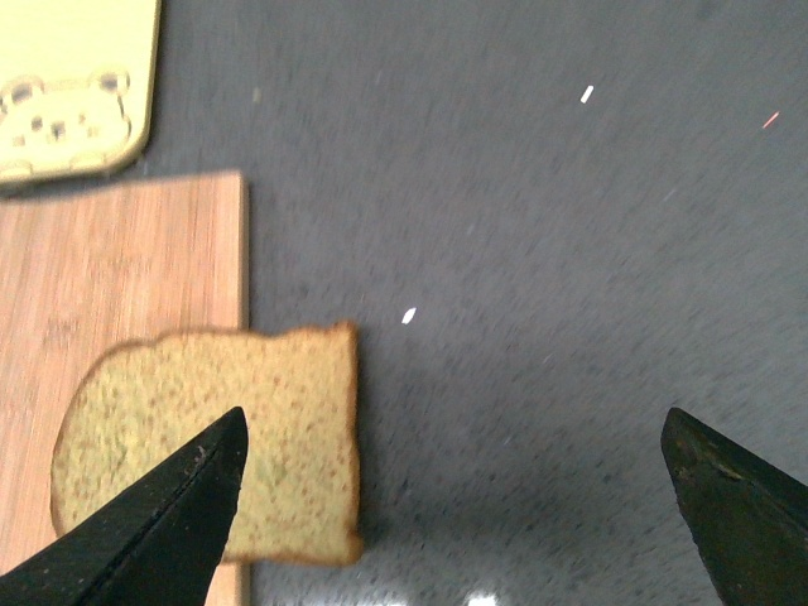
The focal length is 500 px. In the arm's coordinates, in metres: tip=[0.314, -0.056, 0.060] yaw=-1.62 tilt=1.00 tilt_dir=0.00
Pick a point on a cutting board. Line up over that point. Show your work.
Cutting board: at (105, 268)
Where the gripper would land: (438, 506)
Offset right in the picture ≈ -0.193 m
Offset up in the picture ≈ 0.127 m
Picture right, in the arm's axes = (cos(yaw), sin(yaw)) = (cos(-1.62), sin(-1.62)) = (-0.049, -0.999)
Picture up, in the arm's axes = (-sin(yaw), cos(yaw)) = (0.999, -0.049)
Move = offset right × picture right + offset up × picture up = -0.193 × (-0.049, -0.999) + 0.127 × (0.999, -0.049) = (0.136, 0.187) m
New position = tip + move = (0.314, -0.056) + (0.136, 0.187) = (0.450, 0.131) m
Length of the move = √(0.136² + 0.187²) = 0.231 m
Lined up to begin with (within 0.02 m)? 0.231 ≥ 0.02, so no
